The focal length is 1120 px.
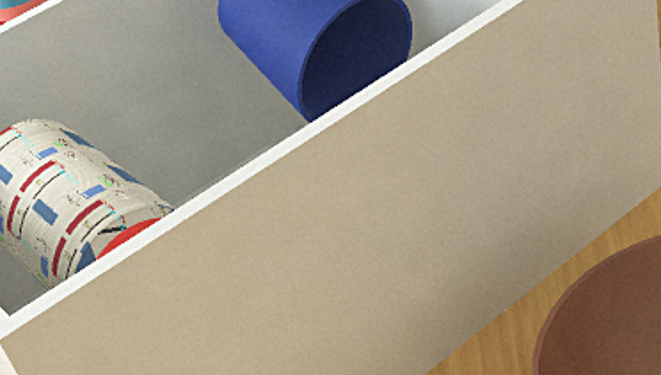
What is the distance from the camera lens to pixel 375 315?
0.547m

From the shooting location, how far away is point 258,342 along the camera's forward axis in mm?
504

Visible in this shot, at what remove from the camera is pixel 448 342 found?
59.1 centimetres

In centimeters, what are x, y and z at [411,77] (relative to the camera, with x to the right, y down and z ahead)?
(3.6, -5.0, 50.5)

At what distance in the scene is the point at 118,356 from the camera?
0.457 m

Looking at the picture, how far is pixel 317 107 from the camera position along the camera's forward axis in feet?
2.179

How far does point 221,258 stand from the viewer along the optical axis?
0.473 m

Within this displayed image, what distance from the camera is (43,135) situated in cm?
60.2

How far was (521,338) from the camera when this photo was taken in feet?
1.946

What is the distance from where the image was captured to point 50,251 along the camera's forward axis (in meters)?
0.544
